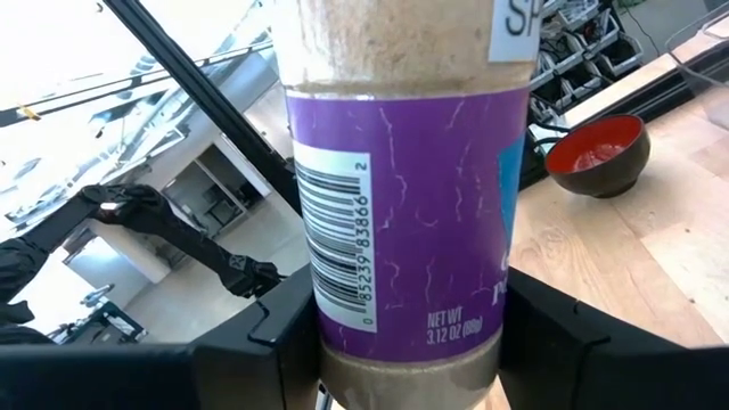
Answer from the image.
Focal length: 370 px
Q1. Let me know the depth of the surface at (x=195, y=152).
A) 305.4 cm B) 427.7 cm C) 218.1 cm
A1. B

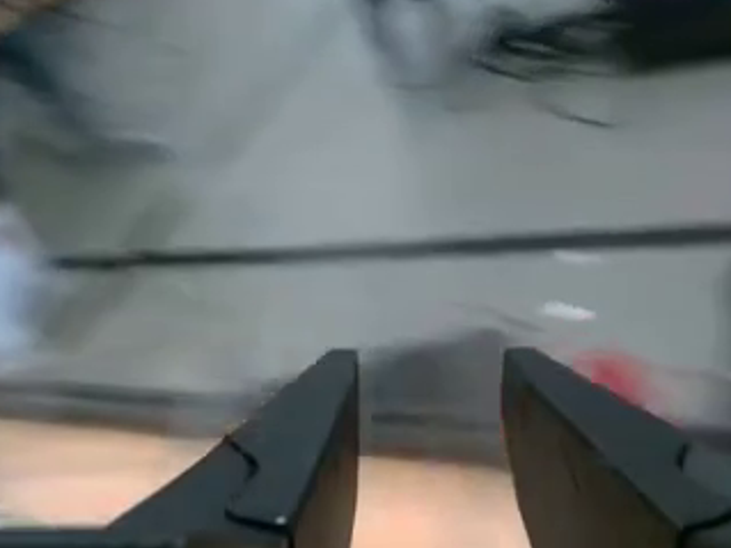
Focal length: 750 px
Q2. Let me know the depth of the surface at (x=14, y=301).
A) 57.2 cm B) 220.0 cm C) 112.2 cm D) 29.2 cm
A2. B

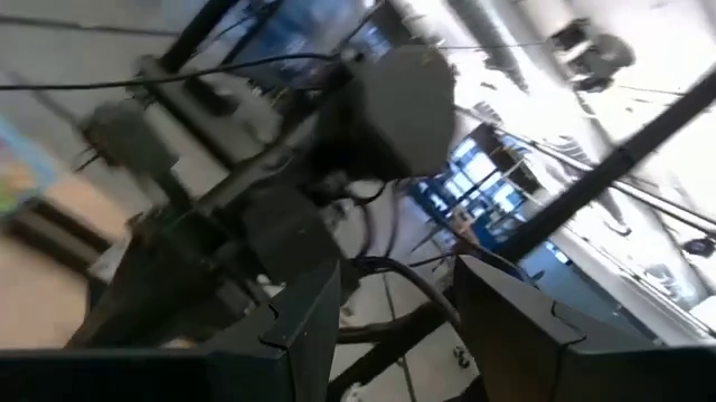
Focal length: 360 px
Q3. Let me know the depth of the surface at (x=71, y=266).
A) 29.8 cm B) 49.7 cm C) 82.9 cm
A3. B

